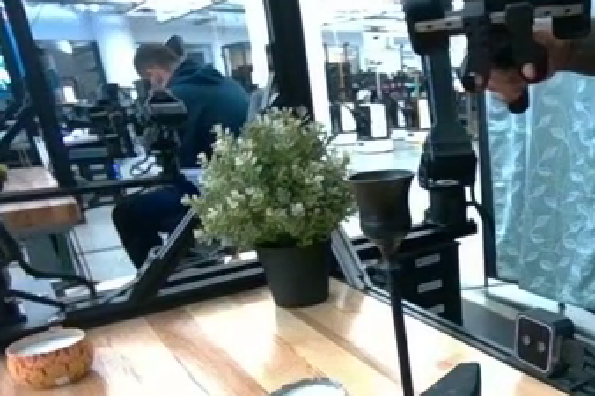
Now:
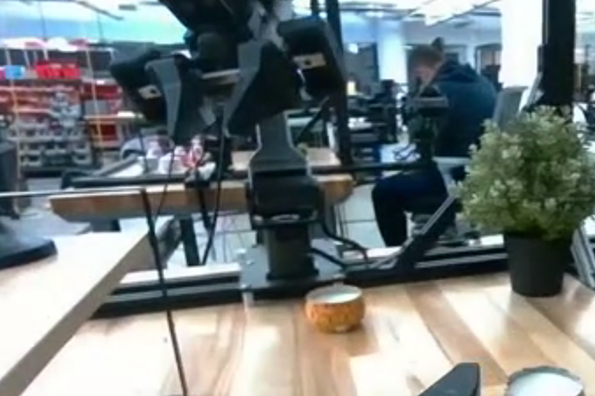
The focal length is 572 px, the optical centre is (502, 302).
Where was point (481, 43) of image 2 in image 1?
[228, 41]
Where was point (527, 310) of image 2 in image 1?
[292, 323]
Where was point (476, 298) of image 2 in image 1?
[235, 318]
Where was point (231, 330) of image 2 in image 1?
out of view
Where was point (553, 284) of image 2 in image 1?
[320, 291]
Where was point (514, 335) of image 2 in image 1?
[279, 351]
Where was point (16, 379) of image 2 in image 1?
out of view
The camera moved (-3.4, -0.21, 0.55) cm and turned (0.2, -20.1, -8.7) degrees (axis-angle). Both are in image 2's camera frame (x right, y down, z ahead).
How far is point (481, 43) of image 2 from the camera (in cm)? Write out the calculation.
In image 1: (228, 41)
Lens distortion: small
Corrected for the turn = (228, 41) rotated by (-0.2, 20.1, 8.7) degrees = (484, 44)
Disparity in x = 484 − 481 = 3 px, too small to triangulate
Depth ≈ 342.5 cm
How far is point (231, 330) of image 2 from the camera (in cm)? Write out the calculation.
In image 1: out of view, so can't triangulate
Depth ≈ 63.6 cm
